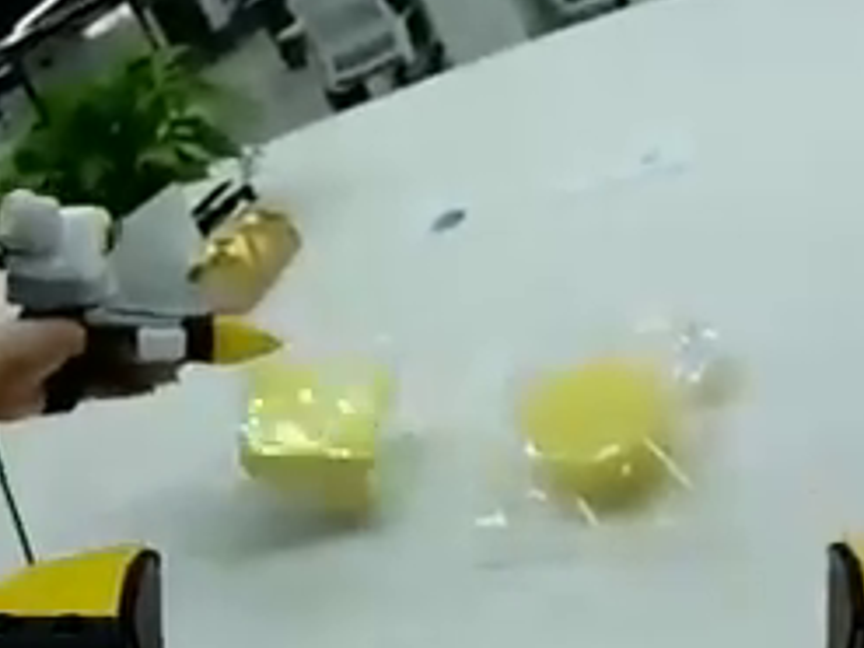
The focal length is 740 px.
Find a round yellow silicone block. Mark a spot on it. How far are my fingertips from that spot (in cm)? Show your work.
Where the fingertips would meet: at (553, 534), depth ≈ 12.8 cm
Round yellow silicone block: at (599, 418), depth ≈ 38.0 cm
Ahead = object depth - fingertip depth = 38.0 - 12.8 = 25.2 cm
Right of the fingertips ≈ 4.6 cm
Down from the fingertips ≈ 4.3 cm
Distance = √(ahead² + right² + down²) = √(25.2² + 4.6² + 4.3²) = 26.0 cm
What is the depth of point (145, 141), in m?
0.874
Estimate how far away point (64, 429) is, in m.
0.745
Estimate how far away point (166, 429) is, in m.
0.646
